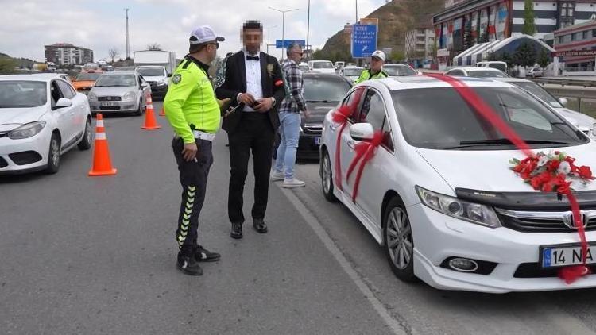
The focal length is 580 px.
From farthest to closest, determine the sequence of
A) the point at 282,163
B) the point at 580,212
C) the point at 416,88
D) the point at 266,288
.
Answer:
the point at 282,163 > the point at 416,88 > the point at 266,288 > the point at 580,212

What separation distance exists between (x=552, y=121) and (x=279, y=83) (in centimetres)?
243

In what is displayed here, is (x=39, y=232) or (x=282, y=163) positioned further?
(x=282, y=163)

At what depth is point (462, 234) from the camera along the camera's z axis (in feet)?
11.8

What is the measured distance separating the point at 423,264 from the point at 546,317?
830 millimetres

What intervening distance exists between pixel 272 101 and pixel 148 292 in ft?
6.87

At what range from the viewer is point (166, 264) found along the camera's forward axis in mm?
4758

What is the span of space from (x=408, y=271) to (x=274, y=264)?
117cm

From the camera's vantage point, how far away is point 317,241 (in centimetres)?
541

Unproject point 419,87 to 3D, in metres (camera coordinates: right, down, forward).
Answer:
(1.09, -0.72, 5.21)

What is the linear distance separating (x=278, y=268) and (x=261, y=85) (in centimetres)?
174

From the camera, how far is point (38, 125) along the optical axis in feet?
27.7

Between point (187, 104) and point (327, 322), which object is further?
point (187, 104)

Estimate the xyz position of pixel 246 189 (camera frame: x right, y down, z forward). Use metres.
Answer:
(-0.68, 0.29, 7.72)

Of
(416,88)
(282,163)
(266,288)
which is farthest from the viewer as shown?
(282,163)

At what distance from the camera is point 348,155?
5758 mm

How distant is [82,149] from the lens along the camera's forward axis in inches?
452

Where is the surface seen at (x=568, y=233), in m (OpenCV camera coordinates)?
(1.66, 0.41, 3.54)

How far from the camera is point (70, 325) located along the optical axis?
360 cm

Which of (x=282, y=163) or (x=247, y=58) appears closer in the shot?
(x=247, y=58)

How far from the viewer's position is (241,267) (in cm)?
471

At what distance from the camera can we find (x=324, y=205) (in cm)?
688

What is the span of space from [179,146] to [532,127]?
287cm
